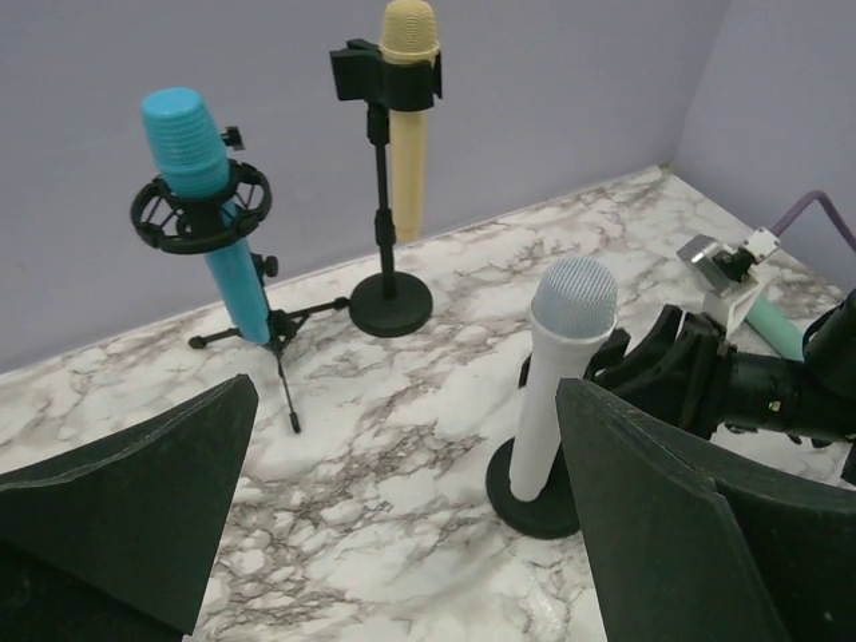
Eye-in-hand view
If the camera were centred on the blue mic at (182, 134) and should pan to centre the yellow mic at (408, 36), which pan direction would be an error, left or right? left
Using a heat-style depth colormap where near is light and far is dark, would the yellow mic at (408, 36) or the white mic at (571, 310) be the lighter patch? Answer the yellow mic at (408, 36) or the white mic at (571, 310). the white mic
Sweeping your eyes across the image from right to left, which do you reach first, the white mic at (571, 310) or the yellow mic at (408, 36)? the white mic
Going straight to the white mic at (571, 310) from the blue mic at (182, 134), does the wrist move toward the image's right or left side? right
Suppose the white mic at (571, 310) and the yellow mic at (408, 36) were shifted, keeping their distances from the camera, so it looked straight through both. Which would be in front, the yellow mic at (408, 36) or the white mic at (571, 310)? the white mic
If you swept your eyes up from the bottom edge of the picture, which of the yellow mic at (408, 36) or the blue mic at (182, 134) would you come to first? the blue mic
